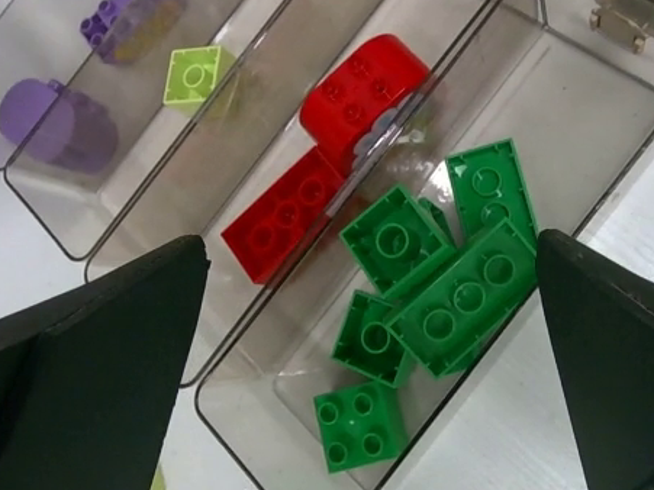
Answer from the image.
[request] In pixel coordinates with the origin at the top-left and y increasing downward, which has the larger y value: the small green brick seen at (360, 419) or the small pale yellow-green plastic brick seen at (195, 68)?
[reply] the small green brick
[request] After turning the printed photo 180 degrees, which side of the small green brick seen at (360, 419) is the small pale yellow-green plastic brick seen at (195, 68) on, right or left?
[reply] right
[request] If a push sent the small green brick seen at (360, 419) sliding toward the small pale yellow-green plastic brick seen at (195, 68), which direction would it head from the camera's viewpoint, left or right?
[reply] left
